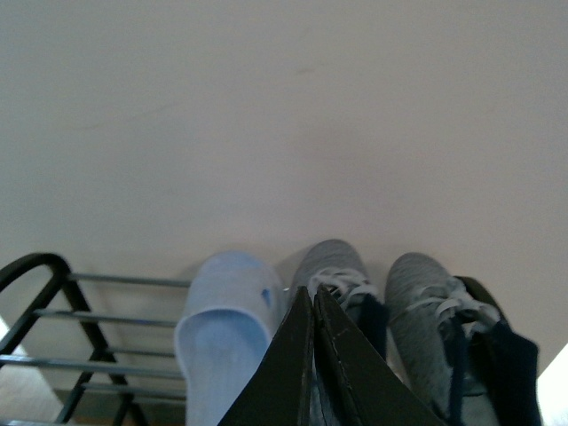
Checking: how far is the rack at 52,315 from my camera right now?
Around 14.8 inches.
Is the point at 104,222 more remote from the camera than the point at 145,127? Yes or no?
yes
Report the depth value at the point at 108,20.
The point at 108,20 sits about 11.8 inches away.
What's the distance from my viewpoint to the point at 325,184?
I'd say 14.9 inches.
